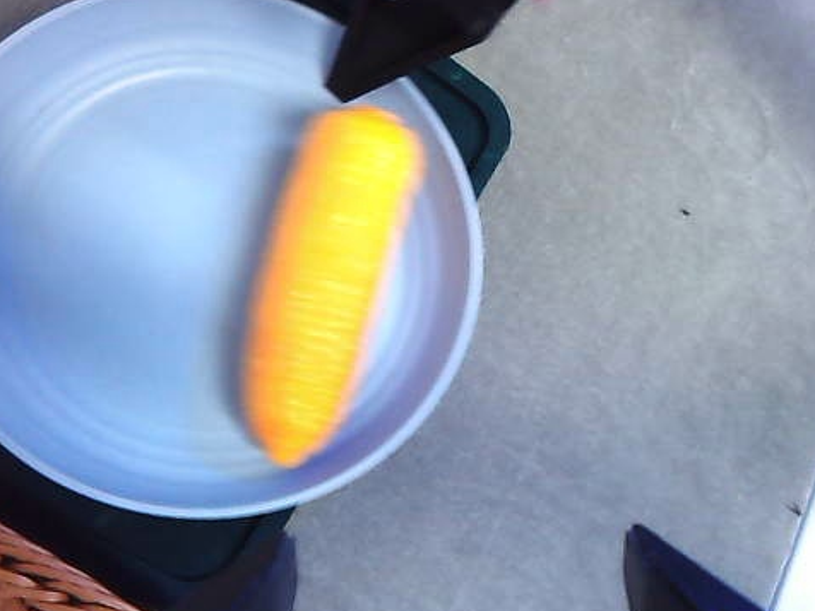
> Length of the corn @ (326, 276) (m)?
0.145 m
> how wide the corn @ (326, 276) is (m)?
0.048 m
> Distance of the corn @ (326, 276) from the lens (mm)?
292 mm
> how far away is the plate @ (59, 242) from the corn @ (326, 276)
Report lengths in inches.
4.3 in
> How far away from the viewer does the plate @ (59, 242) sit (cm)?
30.6 cm
